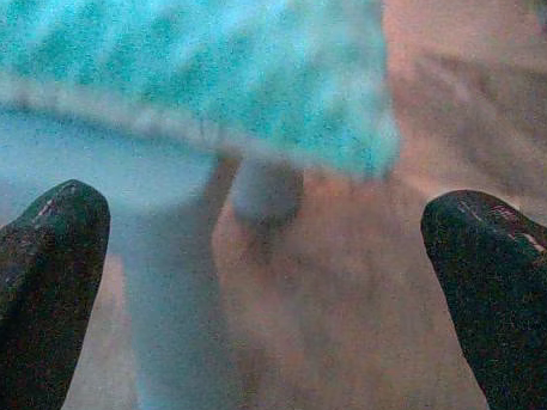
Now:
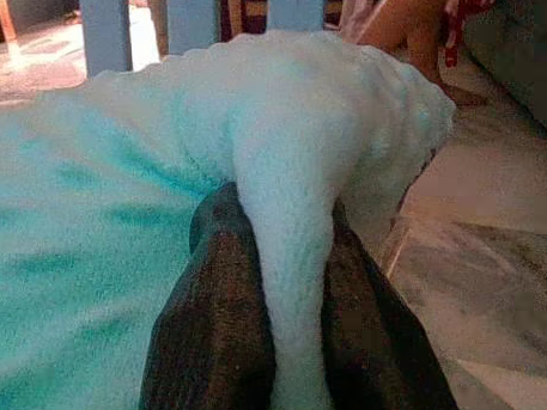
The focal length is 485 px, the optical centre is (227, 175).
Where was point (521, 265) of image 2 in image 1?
[477, 94]
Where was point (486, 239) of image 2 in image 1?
[448, 68]
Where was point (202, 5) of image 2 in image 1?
out of view
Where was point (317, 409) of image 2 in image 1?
moved
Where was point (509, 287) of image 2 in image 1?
[462, 113]
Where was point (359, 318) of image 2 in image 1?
on the gripper
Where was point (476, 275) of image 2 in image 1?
[432, 101]
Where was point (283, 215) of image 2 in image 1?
moved
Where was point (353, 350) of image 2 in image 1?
on the gripper
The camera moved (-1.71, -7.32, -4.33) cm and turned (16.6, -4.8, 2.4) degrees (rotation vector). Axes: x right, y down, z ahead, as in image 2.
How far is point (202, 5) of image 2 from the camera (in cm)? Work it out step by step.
Match in image 1: out of view, so can't triangulate
Estimated depth ~ 40.6 cm
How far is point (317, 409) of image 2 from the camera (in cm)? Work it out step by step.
Match in image 1: it moved, so can't triangulate
Estimated depth ~ 6.2 cm
